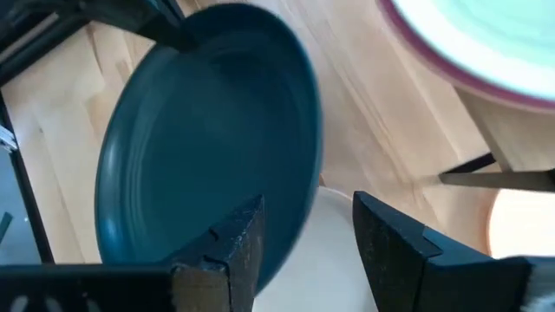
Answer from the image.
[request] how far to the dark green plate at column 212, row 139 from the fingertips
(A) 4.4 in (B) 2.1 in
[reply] A
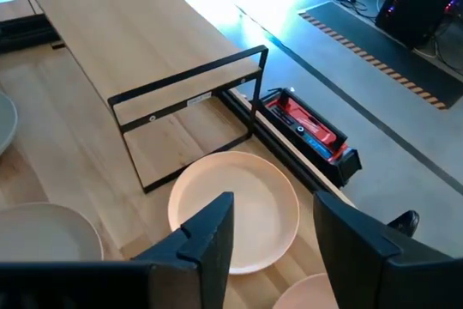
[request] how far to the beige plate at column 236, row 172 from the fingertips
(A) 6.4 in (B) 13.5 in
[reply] B
